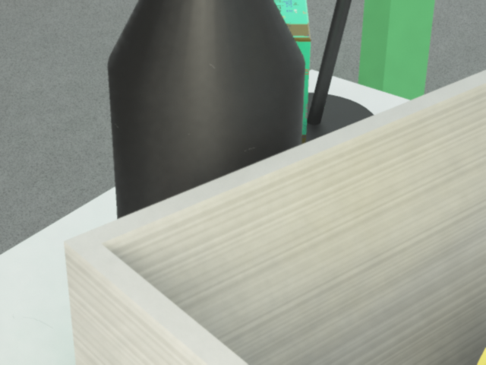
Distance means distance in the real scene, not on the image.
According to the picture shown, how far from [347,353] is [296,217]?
0.100 m

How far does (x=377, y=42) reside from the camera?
7.387ft

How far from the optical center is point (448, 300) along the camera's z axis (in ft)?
1.689

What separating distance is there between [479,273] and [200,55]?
0.211 m

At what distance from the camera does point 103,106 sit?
2551 millimetres

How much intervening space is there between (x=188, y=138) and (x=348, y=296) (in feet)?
0.350

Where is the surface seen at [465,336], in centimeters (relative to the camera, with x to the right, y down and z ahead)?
(12.1, 8.4, 54.4)

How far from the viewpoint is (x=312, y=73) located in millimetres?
985

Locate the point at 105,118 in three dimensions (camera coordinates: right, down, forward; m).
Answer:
(-0.346, -0.161, 2.497)

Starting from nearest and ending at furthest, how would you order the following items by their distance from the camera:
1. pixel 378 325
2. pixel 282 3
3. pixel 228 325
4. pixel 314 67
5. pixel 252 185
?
pixel 252 185 < pixel 228 325 < pixel 378 325 < pixel 282 3 < pixel 314 67

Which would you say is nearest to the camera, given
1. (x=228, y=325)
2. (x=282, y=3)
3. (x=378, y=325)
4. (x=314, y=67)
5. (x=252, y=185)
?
(x=252, y=185)

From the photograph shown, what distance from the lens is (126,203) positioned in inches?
17.82

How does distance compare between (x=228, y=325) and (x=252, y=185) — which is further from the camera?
(x=228, y=325)

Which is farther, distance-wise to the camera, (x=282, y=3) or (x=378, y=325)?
(x=282, y=3)

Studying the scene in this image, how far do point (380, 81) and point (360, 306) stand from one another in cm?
186.9

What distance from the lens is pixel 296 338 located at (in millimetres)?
440

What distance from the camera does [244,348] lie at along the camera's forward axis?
0.418 metres

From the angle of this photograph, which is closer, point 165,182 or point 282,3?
point 165,182

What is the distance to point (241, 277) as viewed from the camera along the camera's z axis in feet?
1.303

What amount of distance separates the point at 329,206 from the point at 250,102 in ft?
0.179

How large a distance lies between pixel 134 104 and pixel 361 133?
9.6 centimetres

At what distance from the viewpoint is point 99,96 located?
2.604 metres

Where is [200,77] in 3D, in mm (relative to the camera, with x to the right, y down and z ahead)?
(-17, -43, 405)
